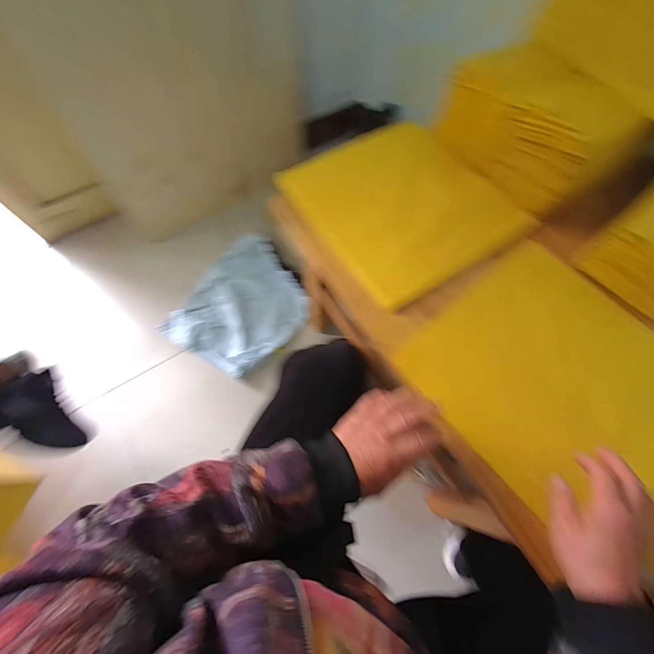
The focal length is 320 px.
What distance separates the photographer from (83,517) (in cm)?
23.8

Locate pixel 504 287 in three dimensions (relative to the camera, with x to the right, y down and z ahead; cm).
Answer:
(26.4, -5.9, 48.0)

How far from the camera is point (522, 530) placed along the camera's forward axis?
360 millimetres

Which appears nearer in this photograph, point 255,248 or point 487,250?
point 487,250

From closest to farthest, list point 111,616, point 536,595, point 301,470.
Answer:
point 111,616 → point 301,470 → point 536,595

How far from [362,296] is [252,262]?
0.611m

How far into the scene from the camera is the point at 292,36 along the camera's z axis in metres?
0.868

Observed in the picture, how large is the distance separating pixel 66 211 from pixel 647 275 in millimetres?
1465

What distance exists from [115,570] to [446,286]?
47.5 cm

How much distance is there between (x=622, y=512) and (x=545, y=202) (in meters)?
0.407

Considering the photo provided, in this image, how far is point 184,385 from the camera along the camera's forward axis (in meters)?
0.915

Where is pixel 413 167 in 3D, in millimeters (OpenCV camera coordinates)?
(156, -285, 578)

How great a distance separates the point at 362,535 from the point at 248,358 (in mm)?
563

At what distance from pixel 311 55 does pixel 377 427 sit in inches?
40.34

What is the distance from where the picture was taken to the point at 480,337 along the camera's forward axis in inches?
17.92

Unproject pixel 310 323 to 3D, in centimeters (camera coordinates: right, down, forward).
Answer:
(-4.9, -1.0, 95.5)

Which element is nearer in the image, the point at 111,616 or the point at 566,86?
the point at 111,616

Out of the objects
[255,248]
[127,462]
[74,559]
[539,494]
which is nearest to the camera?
[74,559]

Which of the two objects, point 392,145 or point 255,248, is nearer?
point 392,145

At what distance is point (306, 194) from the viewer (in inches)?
20.96

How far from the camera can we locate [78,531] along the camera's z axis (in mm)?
226

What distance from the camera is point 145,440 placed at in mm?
849

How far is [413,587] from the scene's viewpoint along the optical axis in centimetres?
77.3
